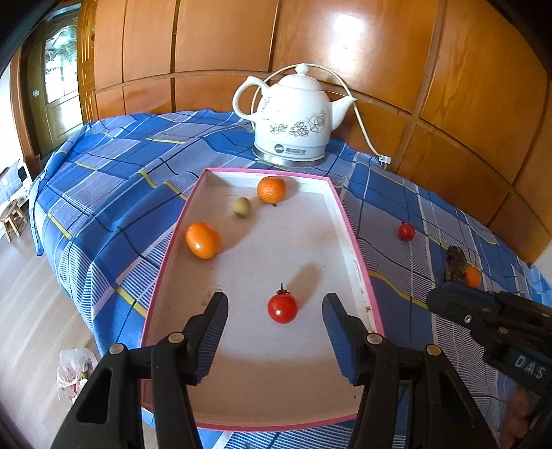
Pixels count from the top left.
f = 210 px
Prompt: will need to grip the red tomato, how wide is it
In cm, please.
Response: 2.5 centimetres.

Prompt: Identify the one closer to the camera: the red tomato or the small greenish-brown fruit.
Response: The red tomato.

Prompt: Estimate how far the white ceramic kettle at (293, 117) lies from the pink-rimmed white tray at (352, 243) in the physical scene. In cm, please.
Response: 23.8 centimetres.

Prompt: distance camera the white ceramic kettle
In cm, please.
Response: 31.5 centimetres.

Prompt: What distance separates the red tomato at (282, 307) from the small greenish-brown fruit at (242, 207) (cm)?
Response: 14.0 centimetres.

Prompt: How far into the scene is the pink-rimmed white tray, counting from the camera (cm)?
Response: 22.0 centimetres.

